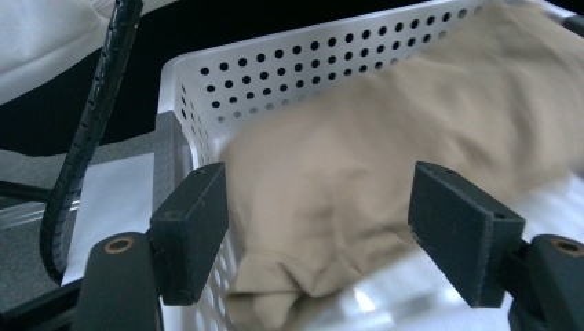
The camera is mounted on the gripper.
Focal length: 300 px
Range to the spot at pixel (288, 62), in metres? Its depth is about 0.239 metres.
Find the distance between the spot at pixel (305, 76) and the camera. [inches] About 9.9 inches from the camera.
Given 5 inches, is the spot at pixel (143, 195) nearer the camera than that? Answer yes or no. no
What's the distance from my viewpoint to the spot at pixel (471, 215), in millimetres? The spot at pixel (471, 215) sits about 70 millimetres away.
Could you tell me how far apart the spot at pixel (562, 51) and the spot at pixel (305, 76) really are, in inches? The distance is about 6.6 inches.
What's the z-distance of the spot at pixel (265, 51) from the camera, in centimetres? Maybe 22.8 centimetres.
